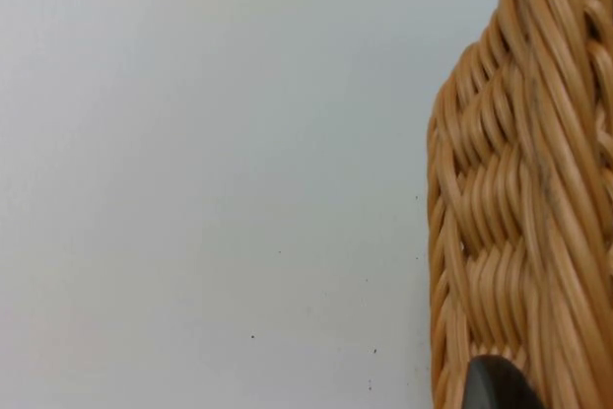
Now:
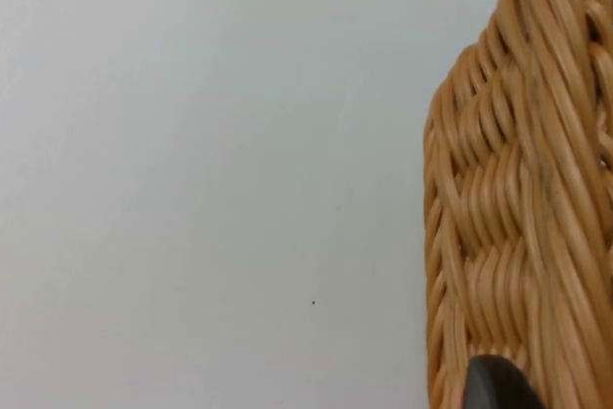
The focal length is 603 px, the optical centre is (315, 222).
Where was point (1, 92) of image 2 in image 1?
out of view
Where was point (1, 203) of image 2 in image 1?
out of view
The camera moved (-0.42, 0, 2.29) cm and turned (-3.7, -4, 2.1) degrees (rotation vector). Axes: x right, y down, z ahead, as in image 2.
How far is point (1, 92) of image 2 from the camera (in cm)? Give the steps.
Match in image 1: out of view, so can't triangulate
Depth by eye: about 19.3 cm
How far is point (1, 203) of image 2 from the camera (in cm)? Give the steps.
Match in image 1: out of view, so can't triangulate
Depth by eye: about 18.7 cm
